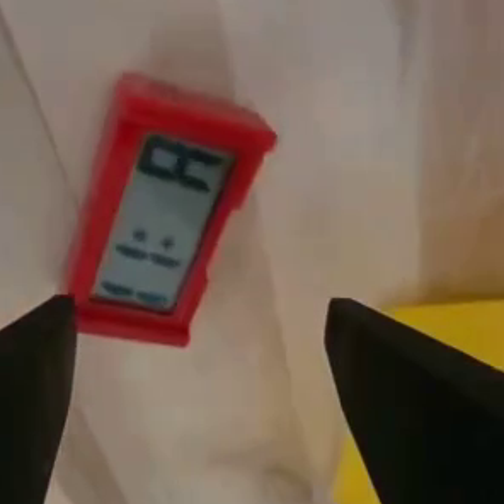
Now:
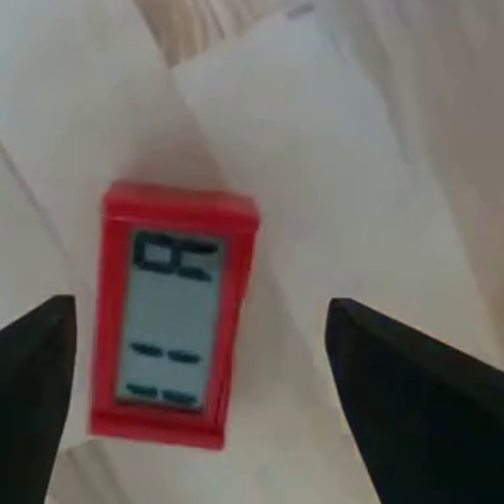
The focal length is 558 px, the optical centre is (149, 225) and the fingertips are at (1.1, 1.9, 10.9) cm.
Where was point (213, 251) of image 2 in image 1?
[219, 163]
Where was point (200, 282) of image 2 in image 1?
[199, 192]
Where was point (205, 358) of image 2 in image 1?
[184, 263]
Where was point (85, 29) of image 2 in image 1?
out of view
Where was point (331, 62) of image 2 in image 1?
out of view
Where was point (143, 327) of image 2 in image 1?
[133, 230]
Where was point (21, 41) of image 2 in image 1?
out of view
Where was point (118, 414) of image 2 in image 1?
[92, 311]
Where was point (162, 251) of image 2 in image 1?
[169, 157]
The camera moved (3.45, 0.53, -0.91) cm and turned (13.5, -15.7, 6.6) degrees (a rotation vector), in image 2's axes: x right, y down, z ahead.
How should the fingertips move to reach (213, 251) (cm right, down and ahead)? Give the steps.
Same point in image 1: (219, 163)
Lens distortion: small
Corrected for the turn = (219, 163) rotated by (-13.5, 15.7, -6.6) degrees = (384, 278)
Disparity in x = 384 - 213 = 171 px
Pixels from centre = 384 - 149 = 235 px
Depth = (focal length * move right - pixels from centre * move ahead) / disparity = (558 * 3.45 - 235 * (-0.91)) / 171 = (1925.1 - (-213.85)) / 171 = 2138.95 / 171 = 12.5 cm
Right of the camera = (x - centre x) * depth / focal length = (213 - 149) * 12.5 / 558 = 1.4 cm
Down from the camera = (y - centre y) * depth / focal length = (251 - 225) * 12.5 / 558 = 0.6 cm
Offset = (right, down, depth) - fingertips = (1.4, 0.6, 12.5) - (1.1, 1.9, 10.9) = (0.3, -1.3, 1.6) cm
Between the fingers? no
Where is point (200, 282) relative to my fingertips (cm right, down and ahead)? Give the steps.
Same point in image 1: (199, 192)
Lens distortion: small
Corrected for the turn = (199, 192) rotated by (-13.5, 15.7, -6.6) degrees = (367, 312)
Disparity in x = 367 - 200 = 167 px
Pixels from centre = 367 - 149 = 218 px
Depth = (focal length * move right - pixels from centre * move ahead) / disparity = (558 * 3.45 - 218 * (-0.91)) / 167 = (1925.1 - (-198.38)) / 167 = 2123.48 / 167 = 12.7 cm
Right of the camera = (x - centre x) * depth / focal length = (200 - 149) * 12.7 / 558 = 1.2 cm
Down from the camera = (y - centre y) * depth / focal length = (282 - 225) * 12.7 / 558 = 1.3 cm
Offset = (right, down, depth) - fingertips = (1.2, 1.3, 12.7) - (1.1, 1.9, 10.9) = (0.1, -0.6, 1.8) cm
Between the fingers? no
